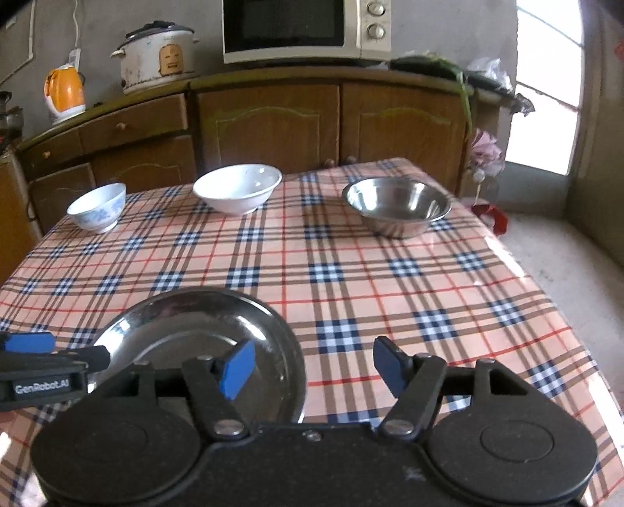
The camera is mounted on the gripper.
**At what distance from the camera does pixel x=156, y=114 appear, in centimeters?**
Approximately 59.8 cm.

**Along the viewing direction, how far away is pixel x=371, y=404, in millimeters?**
Around 214 mm.

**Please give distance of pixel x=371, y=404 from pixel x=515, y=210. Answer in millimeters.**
It's about 1879 mm.

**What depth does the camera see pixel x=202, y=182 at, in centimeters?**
47.2 cm, roughly.

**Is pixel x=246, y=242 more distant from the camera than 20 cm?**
Yes

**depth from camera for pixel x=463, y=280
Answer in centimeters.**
Maybe 33.0 cm.

